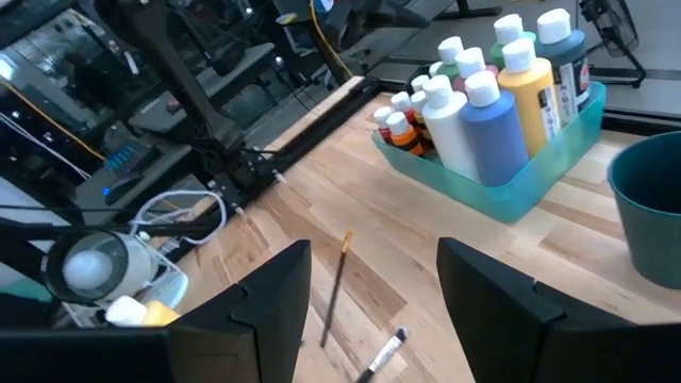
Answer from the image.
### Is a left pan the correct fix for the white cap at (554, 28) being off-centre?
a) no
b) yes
a

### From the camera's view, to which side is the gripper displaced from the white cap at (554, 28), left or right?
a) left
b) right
a

